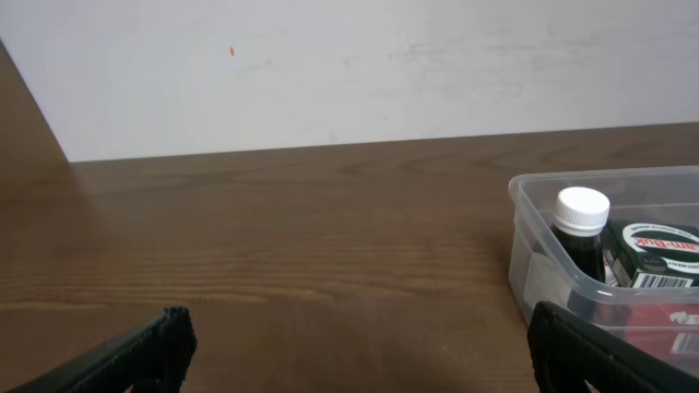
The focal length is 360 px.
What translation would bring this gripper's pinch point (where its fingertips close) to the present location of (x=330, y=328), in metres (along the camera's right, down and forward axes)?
(-0.017, 0.076, 0.201)

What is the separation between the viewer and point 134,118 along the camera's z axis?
24.02 inches

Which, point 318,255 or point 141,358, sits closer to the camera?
point 141,358

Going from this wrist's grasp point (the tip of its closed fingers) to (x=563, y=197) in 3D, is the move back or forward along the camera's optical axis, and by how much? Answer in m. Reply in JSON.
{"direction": "forward", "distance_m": 0.135}

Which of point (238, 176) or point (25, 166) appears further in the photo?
point (25, 166)

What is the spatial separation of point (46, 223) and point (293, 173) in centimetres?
34.4

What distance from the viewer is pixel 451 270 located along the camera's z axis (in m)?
0.34

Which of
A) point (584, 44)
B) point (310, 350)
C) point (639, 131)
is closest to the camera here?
point (310, 350)

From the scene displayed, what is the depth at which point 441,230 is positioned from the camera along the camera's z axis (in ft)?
1.30

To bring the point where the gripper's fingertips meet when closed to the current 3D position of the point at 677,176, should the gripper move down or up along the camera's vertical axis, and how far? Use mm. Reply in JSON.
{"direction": "up", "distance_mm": 51}

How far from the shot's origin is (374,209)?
0.45 meters

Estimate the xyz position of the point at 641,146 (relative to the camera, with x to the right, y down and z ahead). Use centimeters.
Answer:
(43.8, -7.6, 53.1)

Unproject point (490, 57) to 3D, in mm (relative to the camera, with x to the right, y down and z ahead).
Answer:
(212, -214, 540)

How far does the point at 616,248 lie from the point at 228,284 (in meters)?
0.33

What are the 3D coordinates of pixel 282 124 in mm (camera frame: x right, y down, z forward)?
(-120, -124, 608)

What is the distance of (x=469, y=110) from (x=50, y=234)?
2.061ft

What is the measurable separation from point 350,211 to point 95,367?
1.267 feet

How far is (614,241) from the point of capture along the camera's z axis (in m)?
0.26

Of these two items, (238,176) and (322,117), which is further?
(322,117)

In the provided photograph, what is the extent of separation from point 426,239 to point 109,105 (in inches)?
22.62

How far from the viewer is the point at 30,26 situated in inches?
21.22

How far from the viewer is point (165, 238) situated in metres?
0.43

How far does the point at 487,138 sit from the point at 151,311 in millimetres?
538

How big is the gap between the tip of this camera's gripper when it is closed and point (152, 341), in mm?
47

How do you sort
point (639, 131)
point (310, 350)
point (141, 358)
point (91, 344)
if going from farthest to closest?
point (639, 131) > point (91, 344) > point (310, 350) > point (141, 358)

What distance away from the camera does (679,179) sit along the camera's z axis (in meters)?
0.28

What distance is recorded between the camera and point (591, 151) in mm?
530
